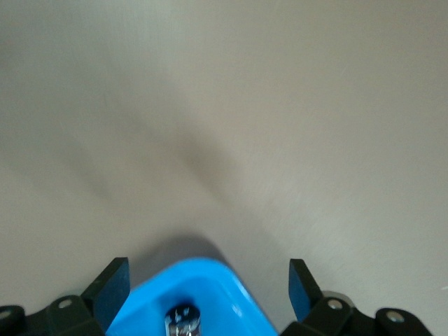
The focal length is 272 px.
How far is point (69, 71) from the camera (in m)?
0.206
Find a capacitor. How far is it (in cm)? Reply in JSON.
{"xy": [181, 320], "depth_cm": 21.7}
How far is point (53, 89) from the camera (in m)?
0.207
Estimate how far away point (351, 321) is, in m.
0.098
